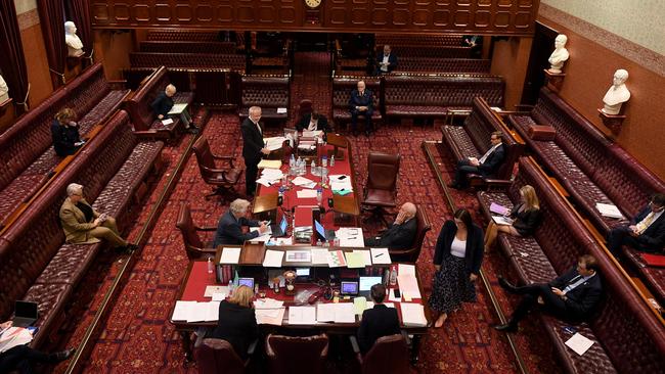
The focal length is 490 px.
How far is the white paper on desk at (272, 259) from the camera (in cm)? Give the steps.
Endpoints: (263, 258), (283, 258)
Real size ≈ 21.4 cm
Apparent size = 283 - 263 = 20 px
Distance from the camera = focal length * real size / apparent size = 490 * 21.4 / 20 = 524.3 cm
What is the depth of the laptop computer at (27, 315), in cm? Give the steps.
Endpoints: (13, 313), (39, 313)
Real size ≈ 28.4 cm
Apparent size = 39 - 13 = 26 px
Distance from the camera = focal length * real size / apparent size = 490 * 28.4 / 26 = 535.2 cm
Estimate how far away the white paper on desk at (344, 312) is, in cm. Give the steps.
Endpoints: (334, 312), (355, 312)
Real size ≈ 22.5 cm
Apparent size = 355 - 334 = 21 px
Distance from the camera = focal length * real size / apparent size = 490 * 22.5 / 21 = 525.0 cm
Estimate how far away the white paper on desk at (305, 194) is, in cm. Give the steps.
Endpoints: (296, 193), (317, 193)
Real size ≈ 32.2 cm
Apparent size = 317 - 296 = 21 px
Distance from the camera = focal length * real size / apparent size = 490 * 32.2 / 21 = 751.3 cm
